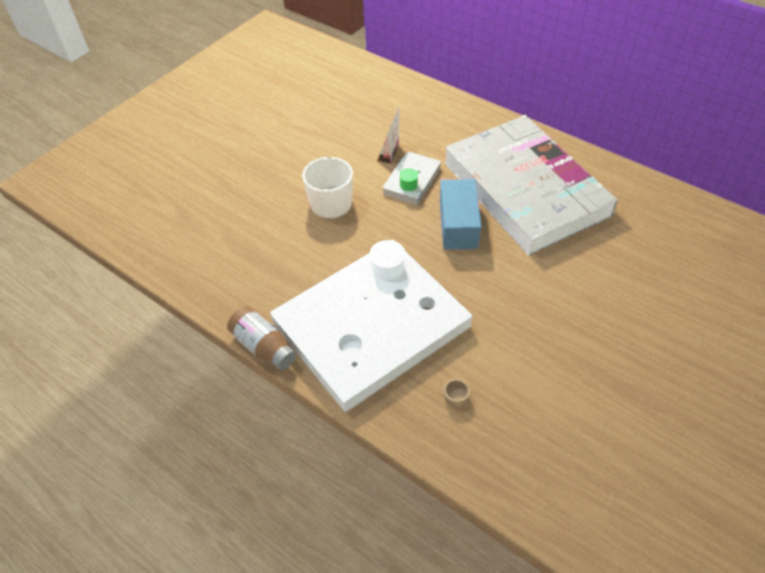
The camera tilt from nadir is 38°.
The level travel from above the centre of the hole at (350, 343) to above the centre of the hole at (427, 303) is 0.123 meters.
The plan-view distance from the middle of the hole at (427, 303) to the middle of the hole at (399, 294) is 0.040 meters.
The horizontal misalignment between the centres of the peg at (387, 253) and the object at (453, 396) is 0.216 meters.
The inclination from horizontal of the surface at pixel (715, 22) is 90°.
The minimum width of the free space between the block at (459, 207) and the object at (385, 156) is 0.121 meters.
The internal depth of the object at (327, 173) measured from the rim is 0.058 meters.
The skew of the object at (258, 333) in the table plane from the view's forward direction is 45°.
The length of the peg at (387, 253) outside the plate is 0.028 meters.
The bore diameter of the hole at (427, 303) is 0.025 meters.
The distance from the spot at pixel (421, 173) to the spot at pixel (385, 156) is 0.074 meters.
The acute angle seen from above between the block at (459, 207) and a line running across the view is 90°.
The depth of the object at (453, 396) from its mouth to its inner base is 0.013 meters.
